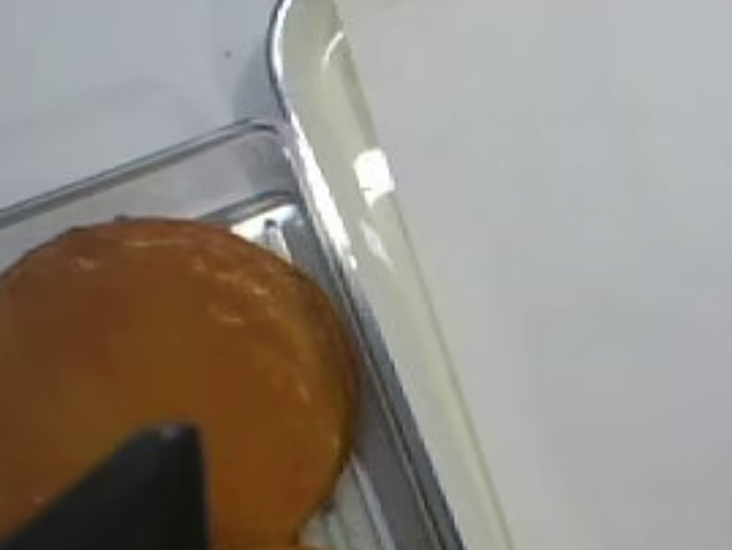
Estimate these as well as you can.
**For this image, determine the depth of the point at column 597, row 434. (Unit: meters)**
Roughly 0.338 meters from the viewpoint.

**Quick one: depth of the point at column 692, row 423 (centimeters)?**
33.6 centimeters or so.

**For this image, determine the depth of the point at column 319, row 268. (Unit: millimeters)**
That's 332 millimeters.

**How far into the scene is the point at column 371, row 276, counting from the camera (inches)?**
Roughly 13.0 inches.

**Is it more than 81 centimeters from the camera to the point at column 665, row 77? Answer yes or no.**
No

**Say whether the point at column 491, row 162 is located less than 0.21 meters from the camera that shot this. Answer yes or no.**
No

